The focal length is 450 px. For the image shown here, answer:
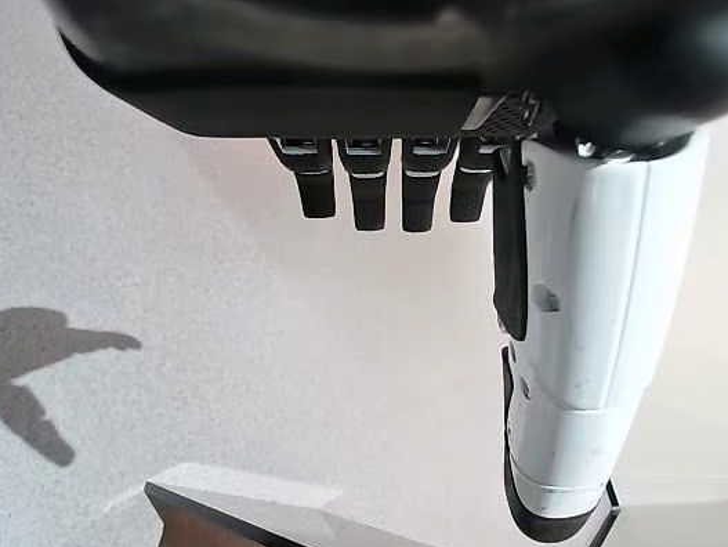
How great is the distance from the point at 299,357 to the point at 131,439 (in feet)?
0.770

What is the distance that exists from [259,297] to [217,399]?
0.147 m

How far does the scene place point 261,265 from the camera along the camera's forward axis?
662 millimetres

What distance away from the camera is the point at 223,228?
633 millimetres

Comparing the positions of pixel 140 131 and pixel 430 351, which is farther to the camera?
pixel 430 351

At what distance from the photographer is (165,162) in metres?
0.596

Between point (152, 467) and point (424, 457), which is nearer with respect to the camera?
point (152, 467)

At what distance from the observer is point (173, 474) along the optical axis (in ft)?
1.673

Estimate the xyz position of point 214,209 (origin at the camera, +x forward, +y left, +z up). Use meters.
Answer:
(0.632, 0.203, 0.089)

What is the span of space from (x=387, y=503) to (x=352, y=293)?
0.337 metres

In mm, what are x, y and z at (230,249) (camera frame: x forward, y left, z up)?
(632, 182, 34)

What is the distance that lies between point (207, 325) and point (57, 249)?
0.177 m

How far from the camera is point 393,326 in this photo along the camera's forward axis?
837 millimetres

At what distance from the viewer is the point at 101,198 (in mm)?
531

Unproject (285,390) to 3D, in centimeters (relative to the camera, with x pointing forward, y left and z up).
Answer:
(63.8, 10.7, -16.1)

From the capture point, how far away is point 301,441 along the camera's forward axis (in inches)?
25.00

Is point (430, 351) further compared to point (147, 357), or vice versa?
point (430, 351)

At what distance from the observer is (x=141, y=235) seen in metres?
0.552

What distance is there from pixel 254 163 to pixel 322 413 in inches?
15.41

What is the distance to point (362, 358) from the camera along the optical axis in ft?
2.489

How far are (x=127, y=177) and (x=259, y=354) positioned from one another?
273 millimetres

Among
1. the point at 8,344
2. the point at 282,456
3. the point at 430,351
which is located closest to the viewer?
the point at 8,344

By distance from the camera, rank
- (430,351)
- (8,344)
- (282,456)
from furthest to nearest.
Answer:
(430,351) > (282,456) > (8,344)
